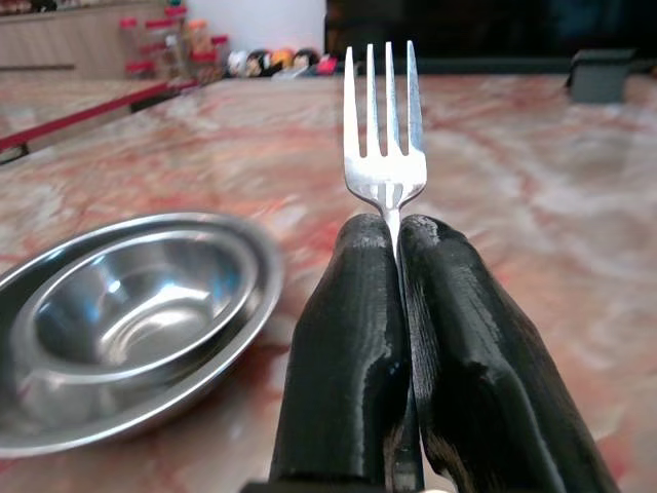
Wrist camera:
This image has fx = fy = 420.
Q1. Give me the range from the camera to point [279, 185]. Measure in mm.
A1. 417 mm

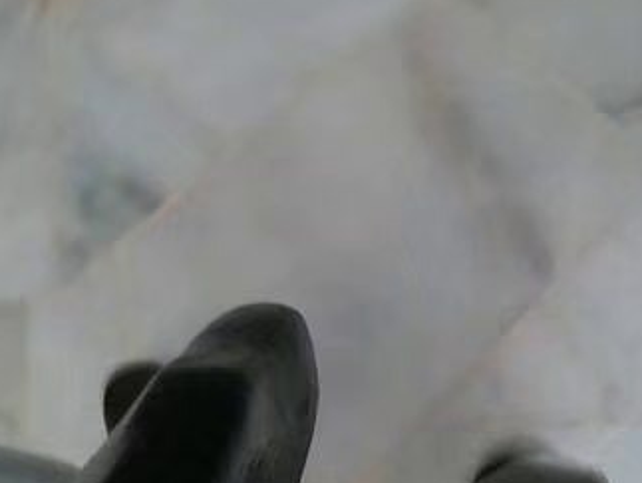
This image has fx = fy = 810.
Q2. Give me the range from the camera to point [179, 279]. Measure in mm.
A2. 693 mm

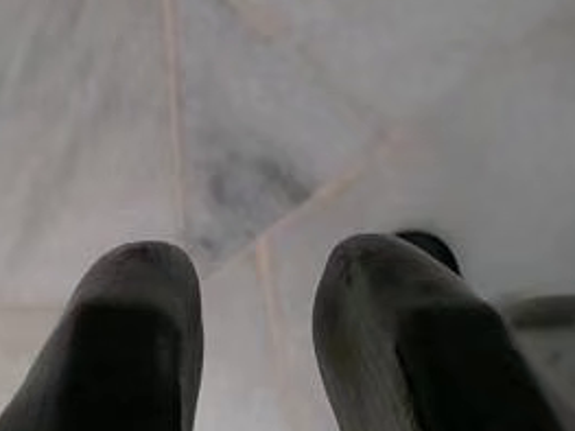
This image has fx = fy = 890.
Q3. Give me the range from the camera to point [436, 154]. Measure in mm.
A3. 656 mm

